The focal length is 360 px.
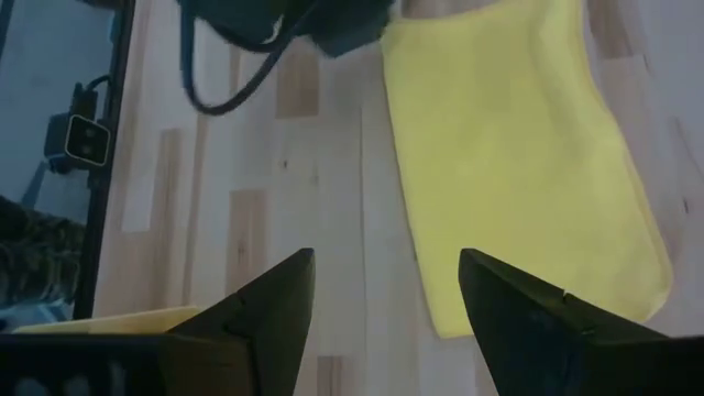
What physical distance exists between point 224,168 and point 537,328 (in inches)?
13.44

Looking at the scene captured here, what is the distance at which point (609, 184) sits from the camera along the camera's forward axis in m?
0.300

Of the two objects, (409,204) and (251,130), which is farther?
(251,130)

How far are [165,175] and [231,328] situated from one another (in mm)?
360

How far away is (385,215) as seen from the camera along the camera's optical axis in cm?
32.6

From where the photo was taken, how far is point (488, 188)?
1.036ft

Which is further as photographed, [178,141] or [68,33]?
[68,33]

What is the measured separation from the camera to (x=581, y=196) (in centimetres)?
30.2

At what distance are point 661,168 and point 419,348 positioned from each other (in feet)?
0.826

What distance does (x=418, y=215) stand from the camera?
1.053 ft

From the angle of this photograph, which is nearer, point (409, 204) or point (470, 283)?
point (470, 283)

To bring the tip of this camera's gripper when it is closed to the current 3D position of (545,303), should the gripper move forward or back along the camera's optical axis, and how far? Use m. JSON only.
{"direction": "back", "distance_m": 0.040}

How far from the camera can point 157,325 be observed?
291mm

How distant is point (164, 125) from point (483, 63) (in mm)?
335

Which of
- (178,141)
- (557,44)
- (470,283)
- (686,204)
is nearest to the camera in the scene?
(470,283)

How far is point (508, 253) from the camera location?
301 mm

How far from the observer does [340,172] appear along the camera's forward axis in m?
0.342

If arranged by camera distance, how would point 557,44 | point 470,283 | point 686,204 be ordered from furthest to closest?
point 557,44, point 686,204, point 470,283

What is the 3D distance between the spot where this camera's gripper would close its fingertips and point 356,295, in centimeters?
21.5

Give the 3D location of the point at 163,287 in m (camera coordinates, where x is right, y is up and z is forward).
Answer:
(-0.184, -0.084, 0.344)

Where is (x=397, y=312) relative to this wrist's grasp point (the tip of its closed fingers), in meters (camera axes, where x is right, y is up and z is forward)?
(0.027, -0.078, 0.196)

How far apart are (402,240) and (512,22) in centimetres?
23.7

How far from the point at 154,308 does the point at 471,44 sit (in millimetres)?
398

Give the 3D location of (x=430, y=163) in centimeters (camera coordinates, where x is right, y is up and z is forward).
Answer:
(7.1, 3.4, 32.9)

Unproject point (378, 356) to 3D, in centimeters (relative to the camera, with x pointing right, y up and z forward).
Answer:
(2.1, -13.2, 30.0)

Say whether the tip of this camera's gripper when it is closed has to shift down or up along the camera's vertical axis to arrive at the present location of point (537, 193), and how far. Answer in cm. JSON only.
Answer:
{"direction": "up", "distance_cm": 2.5}

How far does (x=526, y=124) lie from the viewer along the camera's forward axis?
12.69 inches
